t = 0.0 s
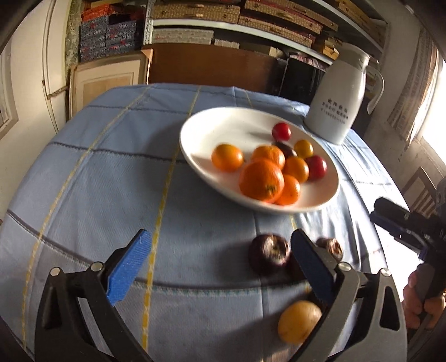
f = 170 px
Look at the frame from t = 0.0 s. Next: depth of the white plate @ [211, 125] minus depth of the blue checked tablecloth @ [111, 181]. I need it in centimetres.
9.9 cm

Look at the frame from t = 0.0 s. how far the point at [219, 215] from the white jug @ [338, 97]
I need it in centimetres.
42.0 cm

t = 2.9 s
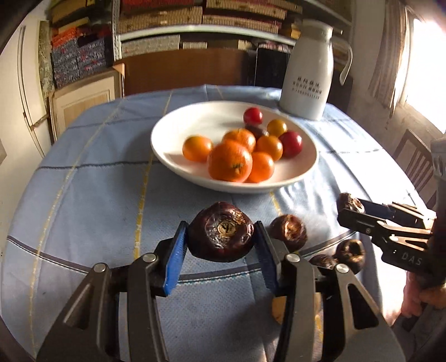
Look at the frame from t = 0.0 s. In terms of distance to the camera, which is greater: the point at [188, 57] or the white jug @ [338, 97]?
the point at [188, 57]

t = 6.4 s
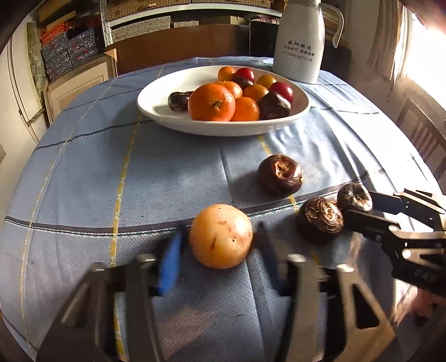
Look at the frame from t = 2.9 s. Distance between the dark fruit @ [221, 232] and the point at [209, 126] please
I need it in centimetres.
25.0 cm

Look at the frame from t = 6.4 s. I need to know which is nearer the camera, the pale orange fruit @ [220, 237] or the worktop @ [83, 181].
the pale orange fruit

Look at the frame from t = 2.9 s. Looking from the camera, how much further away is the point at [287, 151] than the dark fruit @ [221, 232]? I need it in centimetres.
13.0 cm

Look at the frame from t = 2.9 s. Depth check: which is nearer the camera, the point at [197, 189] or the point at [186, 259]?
the point at [186, 259]

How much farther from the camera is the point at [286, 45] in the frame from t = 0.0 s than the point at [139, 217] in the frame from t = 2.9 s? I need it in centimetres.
63.8 cm

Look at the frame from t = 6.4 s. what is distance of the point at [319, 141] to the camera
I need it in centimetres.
20.0 cm

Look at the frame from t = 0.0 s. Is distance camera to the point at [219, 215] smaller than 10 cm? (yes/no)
no

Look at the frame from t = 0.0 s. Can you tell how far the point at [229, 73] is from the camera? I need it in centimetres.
94.6 cm

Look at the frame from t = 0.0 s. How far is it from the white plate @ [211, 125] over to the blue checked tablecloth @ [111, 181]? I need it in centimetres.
19.0 cm

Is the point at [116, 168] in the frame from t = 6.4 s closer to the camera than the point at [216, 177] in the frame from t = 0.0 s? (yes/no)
yes

